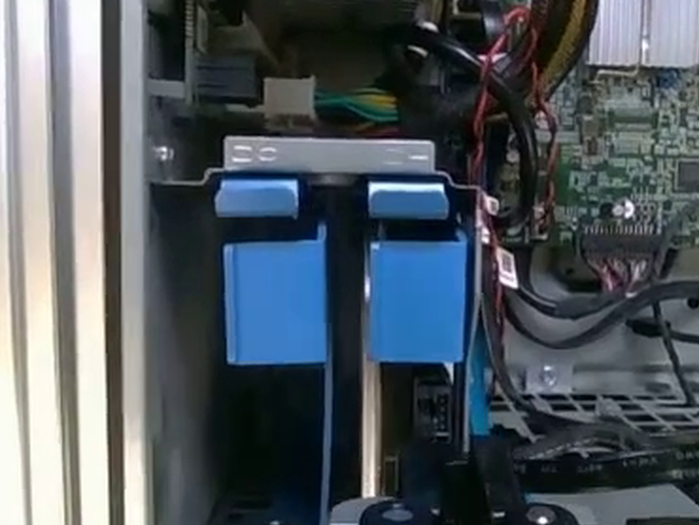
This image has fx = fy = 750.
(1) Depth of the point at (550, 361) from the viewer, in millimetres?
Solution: Roughly 313 mm from the viewpoint.
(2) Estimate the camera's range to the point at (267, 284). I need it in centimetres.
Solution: About 16.0 cm.
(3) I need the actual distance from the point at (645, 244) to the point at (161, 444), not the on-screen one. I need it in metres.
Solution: Approximately 0.210 m.
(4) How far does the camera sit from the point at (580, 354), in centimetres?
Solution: Estimated at 31.3 cm.
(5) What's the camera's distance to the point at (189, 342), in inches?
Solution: It's roughly 7.5 in from the lens.
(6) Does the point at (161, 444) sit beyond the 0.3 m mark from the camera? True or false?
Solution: false
